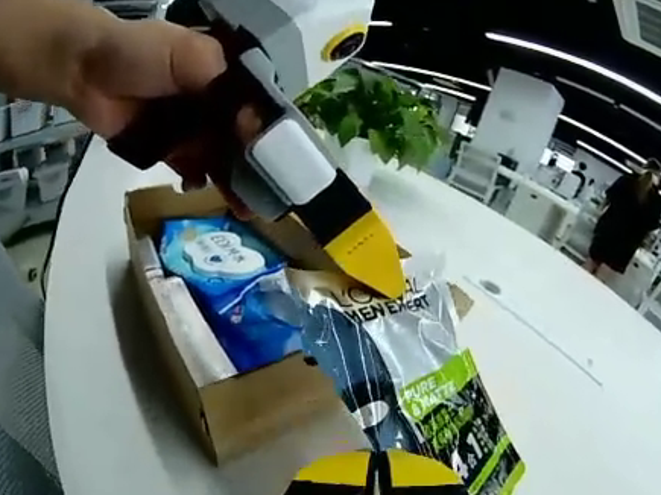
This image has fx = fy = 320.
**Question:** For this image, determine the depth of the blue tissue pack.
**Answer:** about 33.4 cm

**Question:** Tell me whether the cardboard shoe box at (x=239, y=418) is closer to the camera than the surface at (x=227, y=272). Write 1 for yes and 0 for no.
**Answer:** 1

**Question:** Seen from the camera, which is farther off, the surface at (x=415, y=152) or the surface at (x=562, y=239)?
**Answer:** the surface at (x=562, y=239)

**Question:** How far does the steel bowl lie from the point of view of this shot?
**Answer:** There isn't a steel bowl in this view.

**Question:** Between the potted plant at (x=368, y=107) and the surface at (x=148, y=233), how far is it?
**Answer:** about 50.8 cm

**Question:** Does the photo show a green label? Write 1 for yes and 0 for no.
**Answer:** 1

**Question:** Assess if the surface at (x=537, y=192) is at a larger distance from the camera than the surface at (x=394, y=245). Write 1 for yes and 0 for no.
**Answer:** 1

